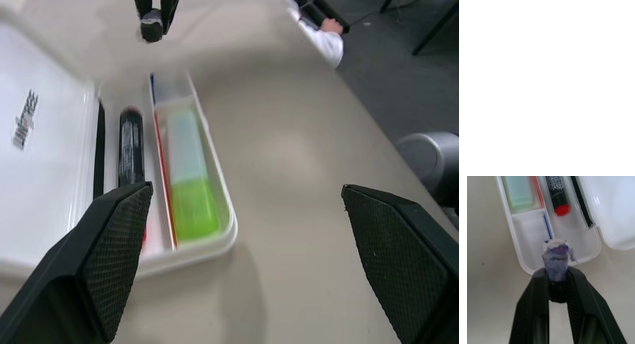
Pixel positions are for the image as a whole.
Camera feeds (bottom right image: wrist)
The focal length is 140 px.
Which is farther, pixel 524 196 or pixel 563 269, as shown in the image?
pixel 524 196

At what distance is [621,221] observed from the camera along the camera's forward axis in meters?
0.159

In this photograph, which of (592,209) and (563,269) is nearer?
(563,269)

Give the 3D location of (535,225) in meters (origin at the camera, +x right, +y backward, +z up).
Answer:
(-0.018, -0.160, 0.040)

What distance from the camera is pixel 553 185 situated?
0.502 ft

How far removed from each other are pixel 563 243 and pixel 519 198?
93 mm

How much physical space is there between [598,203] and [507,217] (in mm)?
106

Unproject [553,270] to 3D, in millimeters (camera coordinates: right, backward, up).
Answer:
(1, -84, -7)

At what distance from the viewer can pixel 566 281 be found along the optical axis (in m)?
0.084

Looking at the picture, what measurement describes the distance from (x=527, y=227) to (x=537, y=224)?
0.012 metres

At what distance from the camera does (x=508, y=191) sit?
148 millimetres

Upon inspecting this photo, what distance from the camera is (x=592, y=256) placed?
161mm

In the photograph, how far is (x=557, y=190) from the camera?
151 millimetres

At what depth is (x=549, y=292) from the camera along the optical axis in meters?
0.086

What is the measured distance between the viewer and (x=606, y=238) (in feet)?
0.523

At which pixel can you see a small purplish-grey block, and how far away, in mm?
(556, 257), 85 mm

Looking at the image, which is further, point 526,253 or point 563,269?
point 526,253

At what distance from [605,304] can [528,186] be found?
0.144 meters
